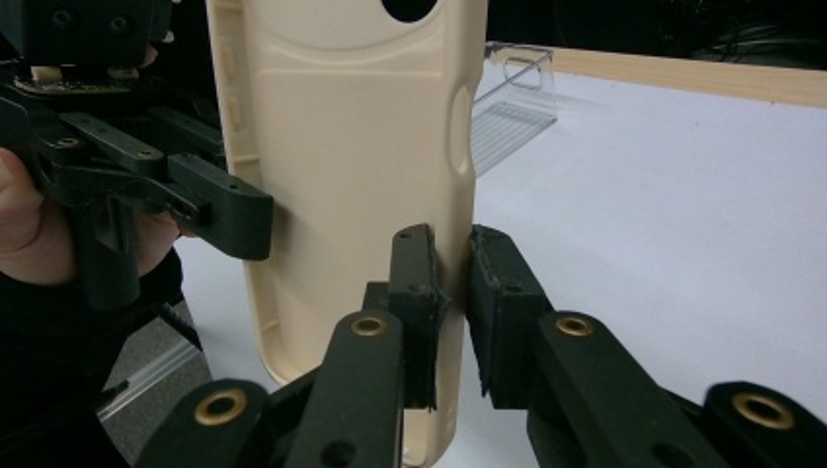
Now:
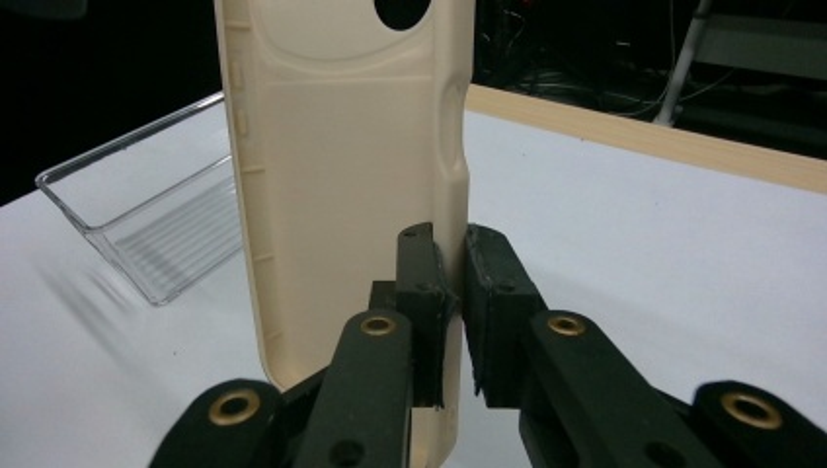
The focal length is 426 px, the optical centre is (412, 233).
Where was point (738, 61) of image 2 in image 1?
out of view
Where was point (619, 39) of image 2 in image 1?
out of view
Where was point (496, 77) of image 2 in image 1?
[681, 41]
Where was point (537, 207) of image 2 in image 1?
[705, 174]
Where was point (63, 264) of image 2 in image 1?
hidden
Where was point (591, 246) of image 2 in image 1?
[766, 212]
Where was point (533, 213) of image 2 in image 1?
[700, 180]
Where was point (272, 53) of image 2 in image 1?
moved
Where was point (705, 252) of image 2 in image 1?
out of view
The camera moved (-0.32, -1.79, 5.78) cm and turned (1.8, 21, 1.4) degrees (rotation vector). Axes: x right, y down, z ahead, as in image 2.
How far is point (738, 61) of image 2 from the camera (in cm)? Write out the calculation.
Same point in image 1: out of view, so can't triangulate
Estimated depth ~ 130.1 cm
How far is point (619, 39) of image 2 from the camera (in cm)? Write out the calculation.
Same point in image 1: out of view, so can't triangulate
Estimated depth ~ 158.8 cm
